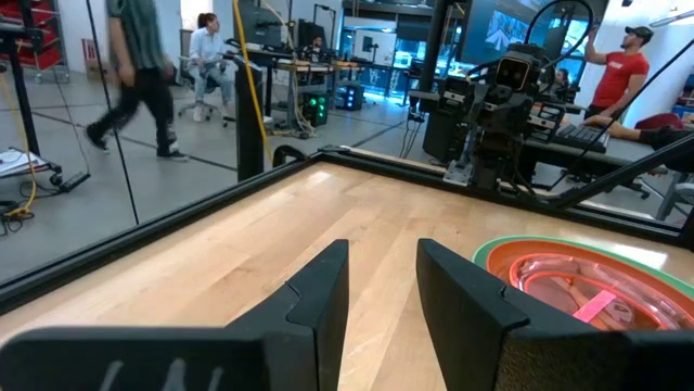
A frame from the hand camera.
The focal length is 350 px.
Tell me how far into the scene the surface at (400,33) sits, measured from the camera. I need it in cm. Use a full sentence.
In camera coordinates, the surface at (400,33) has a depth of 448.2 cm.
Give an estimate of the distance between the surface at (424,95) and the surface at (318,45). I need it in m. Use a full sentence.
The vector from the surface at (424,95) to the surface at (318,45) has a length of 3.593 m.
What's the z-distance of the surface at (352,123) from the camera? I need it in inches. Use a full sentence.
The estimated depth of the surface at (352,123) from the camera is 189.3 in.
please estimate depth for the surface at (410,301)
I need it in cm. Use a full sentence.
The distance between the lens and the surface at (410,301) is 37.0 cm.
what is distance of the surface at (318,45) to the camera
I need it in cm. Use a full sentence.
The distance from the camera to the surface at (318,45) is 431.5 cm.
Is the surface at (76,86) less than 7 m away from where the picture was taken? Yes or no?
yes
